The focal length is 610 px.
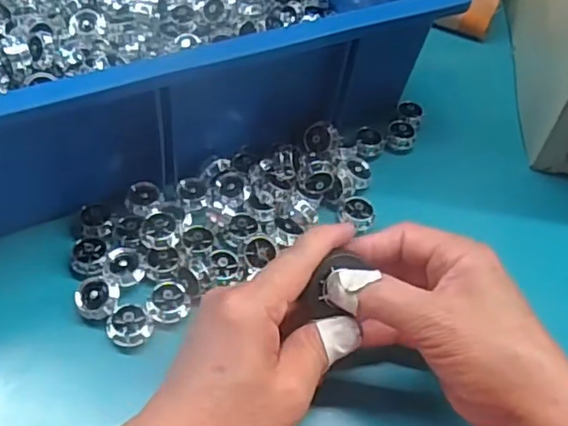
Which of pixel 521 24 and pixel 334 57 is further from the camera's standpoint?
pixel 521 24

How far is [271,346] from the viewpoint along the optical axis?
27.7cm

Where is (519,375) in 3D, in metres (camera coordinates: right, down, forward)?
(0.100, 0.070, 0.265)

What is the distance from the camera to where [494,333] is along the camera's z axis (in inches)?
10.80

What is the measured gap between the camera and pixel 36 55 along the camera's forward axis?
0.408 metres

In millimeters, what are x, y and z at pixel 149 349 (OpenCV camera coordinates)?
(-76, 78, 347)

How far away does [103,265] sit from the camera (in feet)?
1.186

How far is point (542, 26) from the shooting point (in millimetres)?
537

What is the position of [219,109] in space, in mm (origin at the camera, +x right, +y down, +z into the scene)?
(-47, -76, 447)

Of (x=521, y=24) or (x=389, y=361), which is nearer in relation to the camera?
(x=389, y=361)

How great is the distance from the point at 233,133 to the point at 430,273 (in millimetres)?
182

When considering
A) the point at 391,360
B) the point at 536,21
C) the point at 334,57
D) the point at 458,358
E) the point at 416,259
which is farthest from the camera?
the point at 536,21

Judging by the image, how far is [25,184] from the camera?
370 mm

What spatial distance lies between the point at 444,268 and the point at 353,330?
0.181 feet

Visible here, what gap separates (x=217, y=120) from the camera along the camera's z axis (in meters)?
0.440

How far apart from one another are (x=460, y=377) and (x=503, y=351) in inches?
0.86

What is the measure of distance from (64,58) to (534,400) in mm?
357

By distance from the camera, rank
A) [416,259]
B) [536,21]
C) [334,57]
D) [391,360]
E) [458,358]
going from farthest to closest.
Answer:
[536,21] → [334,57] → [391,360] → [416,259] → [458,358]

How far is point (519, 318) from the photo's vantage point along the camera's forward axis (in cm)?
28.0

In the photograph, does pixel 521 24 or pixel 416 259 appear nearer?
pixel 416 259

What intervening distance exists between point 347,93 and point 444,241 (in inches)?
5.87

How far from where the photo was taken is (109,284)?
1.150 feet

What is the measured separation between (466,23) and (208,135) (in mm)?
296
